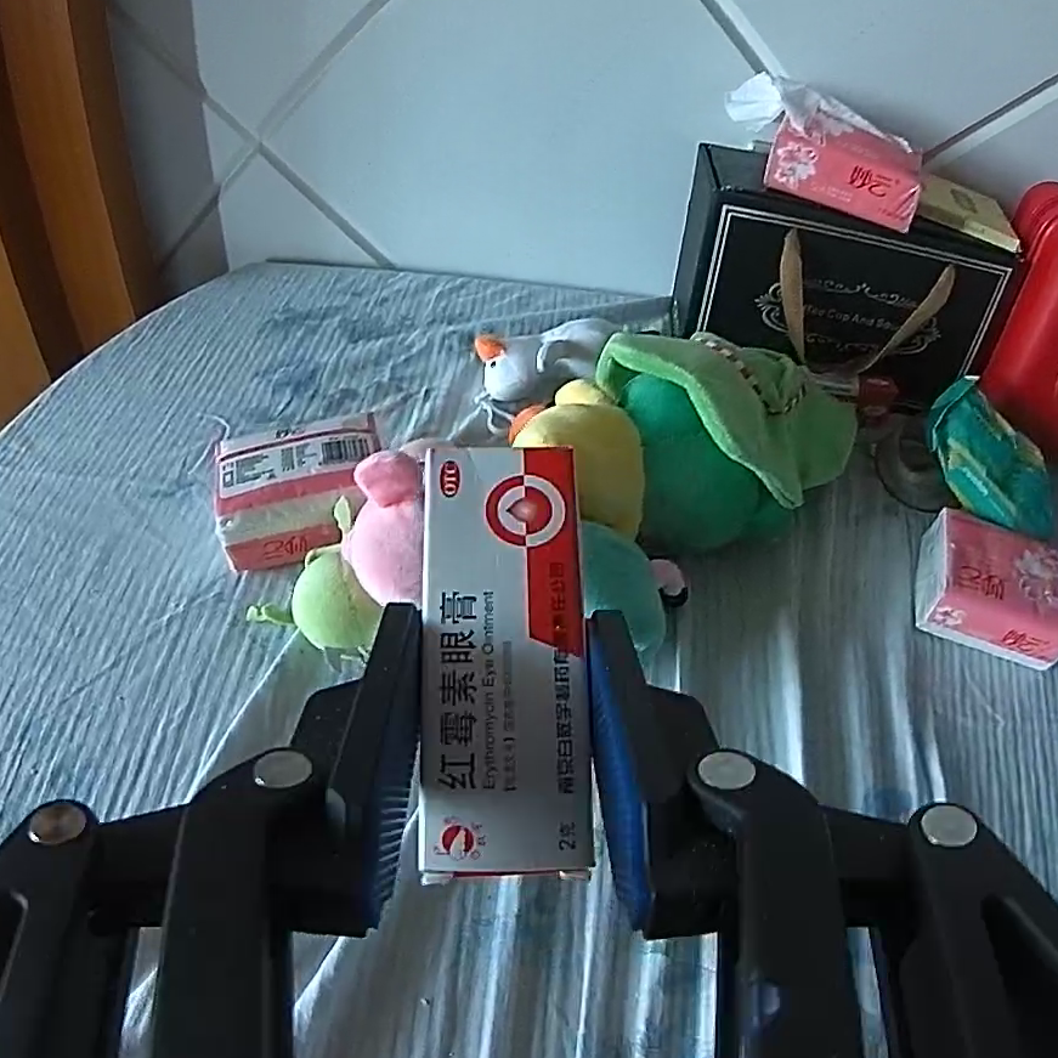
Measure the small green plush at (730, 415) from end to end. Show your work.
Physical span ≈ 13.7 cm
Opposite edges: (712, 337), (759, 537)
Span in the image = sqrt((759 - 712)^2 + (537 - 337)^2) = 205 px
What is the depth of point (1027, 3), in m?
0.46
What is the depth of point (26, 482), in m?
0.53
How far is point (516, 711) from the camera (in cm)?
10.9
